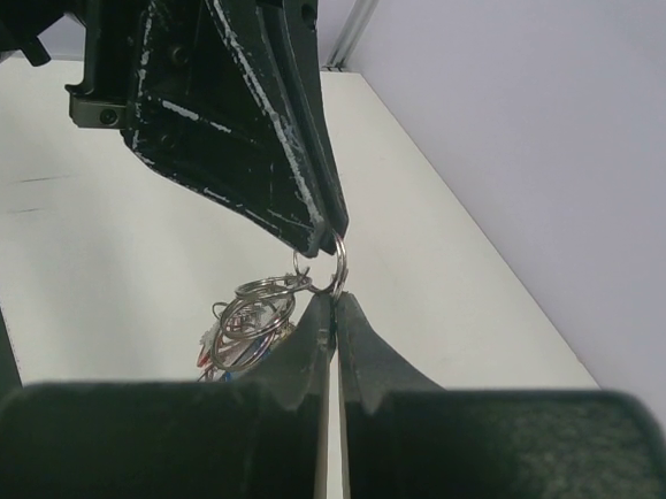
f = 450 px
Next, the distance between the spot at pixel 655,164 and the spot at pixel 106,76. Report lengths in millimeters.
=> 670 millimeters
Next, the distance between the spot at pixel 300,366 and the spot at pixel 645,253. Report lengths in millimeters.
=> 693 millimeters
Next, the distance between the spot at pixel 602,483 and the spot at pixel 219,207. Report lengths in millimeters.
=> 579 millimeters
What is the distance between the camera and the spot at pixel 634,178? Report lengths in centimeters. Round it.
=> 61 centimeters
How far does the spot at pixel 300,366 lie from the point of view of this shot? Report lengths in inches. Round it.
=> 3 inches
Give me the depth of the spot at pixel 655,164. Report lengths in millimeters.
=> 588 millimeters
